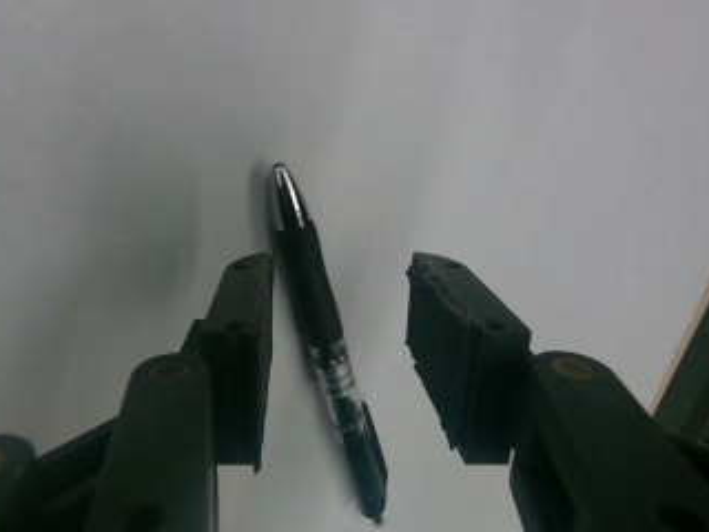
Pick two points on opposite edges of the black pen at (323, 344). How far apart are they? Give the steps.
True span ~ 1.0 cm
Endpoints: (308, 349), (342, 339)
Apparent span = sqrt((342 - 308)**2 + (349 - 339)**2) = 35 px
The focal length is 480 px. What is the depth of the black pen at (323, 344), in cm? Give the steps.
Depth = focal length * true span / apparent span = 480 * 1.0 / 35 = 13.7 cm
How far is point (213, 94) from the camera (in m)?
0.11
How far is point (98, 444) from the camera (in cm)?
6.2
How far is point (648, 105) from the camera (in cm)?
19.9
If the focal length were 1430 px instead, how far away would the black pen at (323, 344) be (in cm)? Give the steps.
Depth = focal length * true span / apparent span = 1430 * 1.0 / 35 = 40.9 cm
